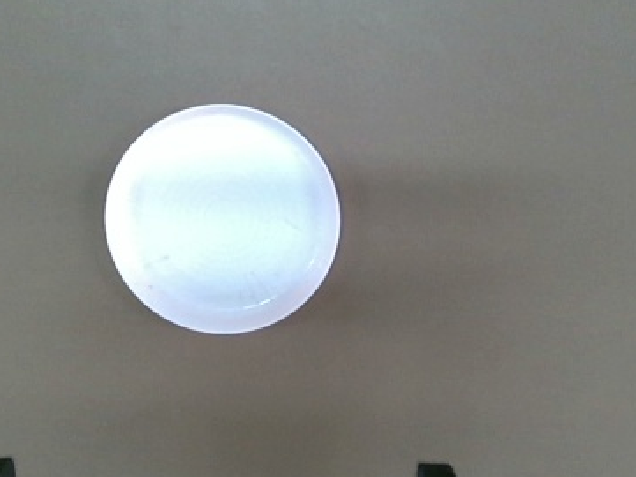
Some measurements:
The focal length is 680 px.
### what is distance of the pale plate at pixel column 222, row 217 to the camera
Looks like 53.9 centimeters.

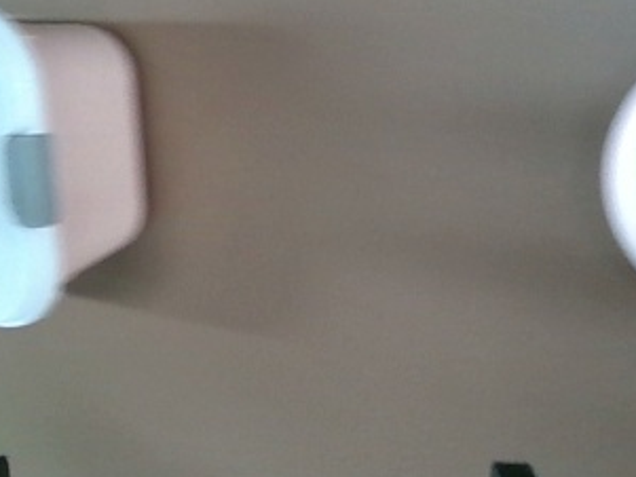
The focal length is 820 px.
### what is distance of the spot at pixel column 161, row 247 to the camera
Looks like 71.7 centimeters.

